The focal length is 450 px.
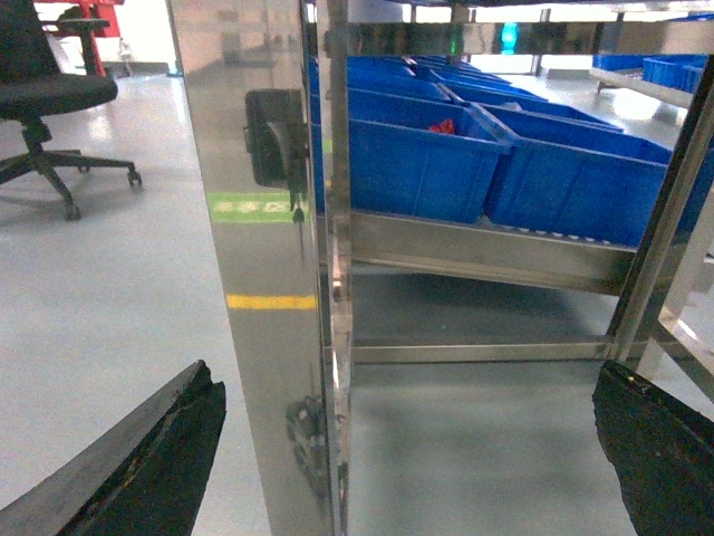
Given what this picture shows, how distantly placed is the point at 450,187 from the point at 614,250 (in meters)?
0.345

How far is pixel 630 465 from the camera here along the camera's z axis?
0.088 metres

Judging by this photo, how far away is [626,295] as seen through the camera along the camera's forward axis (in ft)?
2.858

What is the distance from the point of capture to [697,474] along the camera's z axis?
72 mm

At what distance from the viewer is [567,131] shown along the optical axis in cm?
112.5

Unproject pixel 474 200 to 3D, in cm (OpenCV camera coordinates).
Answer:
(21.0, -14.5, 85.5)

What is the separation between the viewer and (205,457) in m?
0.092

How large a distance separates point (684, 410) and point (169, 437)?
91mm

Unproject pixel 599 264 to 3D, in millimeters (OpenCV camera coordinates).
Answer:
(463, -24, 878)

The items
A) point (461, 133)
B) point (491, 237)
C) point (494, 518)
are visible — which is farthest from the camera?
point (461, 133)

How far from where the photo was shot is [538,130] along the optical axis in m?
1.122

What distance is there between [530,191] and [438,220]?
0.188 m

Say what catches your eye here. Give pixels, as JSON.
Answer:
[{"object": "shiny steel rack post", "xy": [280, 280]}, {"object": "office chair", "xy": [45, 101]}]

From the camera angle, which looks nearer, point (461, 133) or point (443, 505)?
point (443, 505)

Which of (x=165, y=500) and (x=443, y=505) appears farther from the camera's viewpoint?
(x=443, y=505)

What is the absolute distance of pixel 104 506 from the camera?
0.063 metres

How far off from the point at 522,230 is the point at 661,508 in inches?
33.72

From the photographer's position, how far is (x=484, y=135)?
3.018 feet
